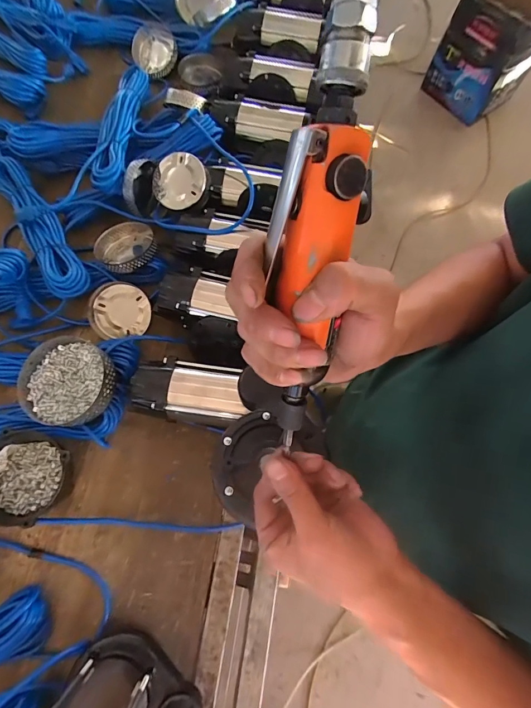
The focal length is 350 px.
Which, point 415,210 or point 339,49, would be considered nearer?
point 339,49

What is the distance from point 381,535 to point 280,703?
1.363m

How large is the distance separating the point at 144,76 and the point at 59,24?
283 millimetres

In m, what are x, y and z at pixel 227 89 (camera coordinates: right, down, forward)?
(-0.083, -0.572, 0.744)

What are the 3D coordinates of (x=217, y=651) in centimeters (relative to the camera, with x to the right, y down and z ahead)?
(-7.1, 43.1, 52.7)

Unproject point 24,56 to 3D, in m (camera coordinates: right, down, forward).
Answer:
(-0.554, -0.687, 0.785)

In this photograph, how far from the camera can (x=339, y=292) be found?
0.567 ft

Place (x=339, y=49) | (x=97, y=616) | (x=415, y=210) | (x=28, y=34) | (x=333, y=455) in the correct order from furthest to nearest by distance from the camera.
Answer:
(x=415, y=210) → (x=28, y=34) → (x=97, y=616) → (x=333, y=455) → (x=339, y=49)

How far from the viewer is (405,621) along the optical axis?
0.794 ft

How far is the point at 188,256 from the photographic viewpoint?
645 millimetres

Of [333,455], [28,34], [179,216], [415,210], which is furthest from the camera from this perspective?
[415,210]

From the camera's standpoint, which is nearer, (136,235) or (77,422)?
(77,422)

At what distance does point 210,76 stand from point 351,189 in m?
0.963

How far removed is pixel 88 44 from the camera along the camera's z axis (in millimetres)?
828

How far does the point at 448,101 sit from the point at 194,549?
8.856 ft

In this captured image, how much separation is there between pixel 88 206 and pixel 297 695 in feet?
5.224

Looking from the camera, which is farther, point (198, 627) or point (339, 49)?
point (198, 627)

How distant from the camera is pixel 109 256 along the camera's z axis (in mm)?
638

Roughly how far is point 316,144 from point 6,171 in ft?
2.561

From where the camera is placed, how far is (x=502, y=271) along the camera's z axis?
1.100ft

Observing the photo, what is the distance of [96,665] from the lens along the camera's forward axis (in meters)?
0.449

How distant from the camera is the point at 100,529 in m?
0.555

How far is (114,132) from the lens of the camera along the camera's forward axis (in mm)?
656
